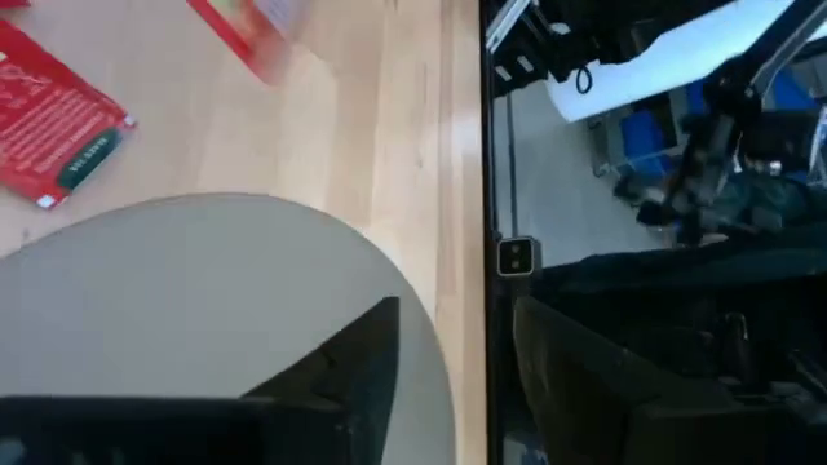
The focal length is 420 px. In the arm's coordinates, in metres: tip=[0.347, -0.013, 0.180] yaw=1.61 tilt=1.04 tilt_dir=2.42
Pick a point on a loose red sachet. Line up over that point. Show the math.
Loose red sachet: at (58, 123)
Where the gripper would land: (175, 343)
Error right in the picture: about -0.072 m
Error up in the picture: about 0.098 m
Picture right, in the arm's axes = (cos(yaw), sin(yaw)) = (cos(1.61), sin(1.61)) = (-0.039, 0.999)
Picture up, in the arm's axes = (-sin(yaw), cos(yaw)) = (-0.999, -0.039)
Move = error right * picture right + error up * picture up = -0.072 * (-0.039, 0.999) + 0.098 * (-0.999, -0.039) = (-0.095, -0.076) m
Target = tip + move = (0.347, -0.013) + (-0.095, -0.076) = (0.252, -0.089) m
Distance to move = sqrt((-0.095)^2 + (-0.076)^2) = 0.122 m
Lined up before the move (within 0.02 m)? 0.122 >= 0.02, so no
